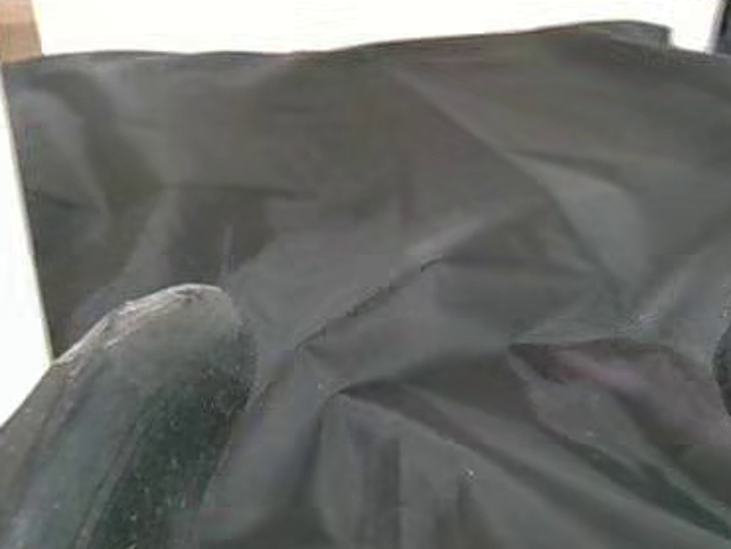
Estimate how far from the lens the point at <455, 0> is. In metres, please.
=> 0.676 m.
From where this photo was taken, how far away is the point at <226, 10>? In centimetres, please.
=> 63.3 cm.
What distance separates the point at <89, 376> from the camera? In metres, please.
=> 0.073 m.
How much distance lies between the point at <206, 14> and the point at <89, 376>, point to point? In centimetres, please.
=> 60.5 cm.
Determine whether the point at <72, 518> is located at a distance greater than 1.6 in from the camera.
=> Yes.
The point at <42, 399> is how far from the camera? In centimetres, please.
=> 7.0 cm.
